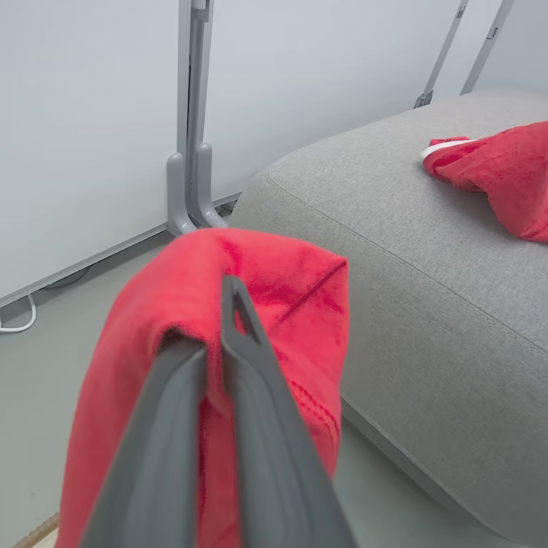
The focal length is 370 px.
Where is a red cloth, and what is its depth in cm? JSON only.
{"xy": [516, 166], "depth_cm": 35.9}
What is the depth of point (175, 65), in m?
0.646
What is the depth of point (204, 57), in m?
0.677
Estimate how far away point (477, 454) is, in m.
0.375
